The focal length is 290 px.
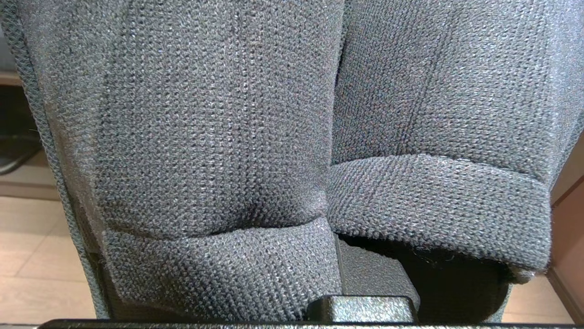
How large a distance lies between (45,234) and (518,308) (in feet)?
4.37

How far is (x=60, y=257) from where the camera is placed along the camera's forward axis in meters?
0.80

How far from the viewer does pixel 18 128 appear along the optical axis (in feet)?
3.33

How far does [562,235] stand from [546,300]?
188 mm

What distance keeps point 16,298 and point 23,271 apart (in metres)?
0.07

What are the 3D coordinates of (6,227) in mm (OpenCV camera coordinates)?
(-842, 186, 850)

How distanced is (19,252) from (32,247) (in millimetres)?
28

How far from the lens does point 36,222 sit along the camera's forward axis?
869mm

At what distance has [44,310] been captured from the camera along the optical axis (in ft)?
2.28

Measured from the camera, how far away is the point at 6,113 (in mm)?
1053

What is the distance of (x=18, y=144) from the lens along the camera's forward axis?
3.131 ft

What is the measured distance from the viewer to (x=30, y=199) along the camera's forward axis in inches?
36.56

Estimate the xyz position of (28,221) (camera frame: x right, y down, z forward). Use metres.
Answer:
(-0.798, 0.172, 0.870)

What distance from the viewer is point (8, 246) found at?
808 millimetres

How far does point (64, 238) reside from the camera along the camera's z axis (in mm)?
834

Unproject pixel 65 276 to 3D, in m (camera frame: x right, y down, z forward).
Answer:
(-0.598, 0.293, 0.760)

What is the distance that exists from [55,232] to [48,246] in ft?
0.15
